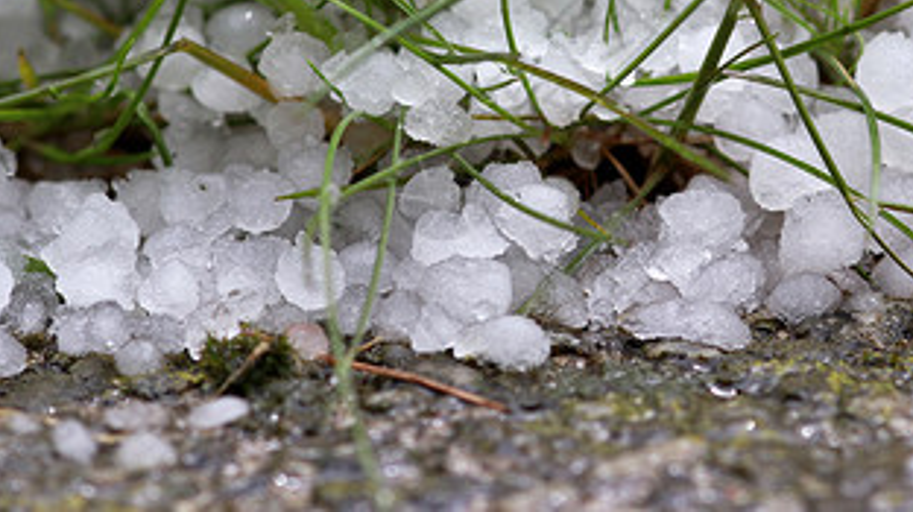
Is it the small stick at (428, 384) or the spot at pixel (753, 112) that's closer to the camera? The small stick at (428, 384)
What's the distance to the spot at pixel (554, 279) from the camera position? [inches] 7.1 inches
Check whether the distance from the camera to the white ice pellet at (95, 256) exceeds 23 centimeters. No
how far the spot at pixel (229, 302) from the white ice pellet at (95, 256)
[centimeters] 1.4 centimeters
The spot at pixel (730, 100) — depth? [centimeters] 19.0 centimeters
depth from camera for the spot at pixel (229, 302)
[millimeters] 176 millimeters
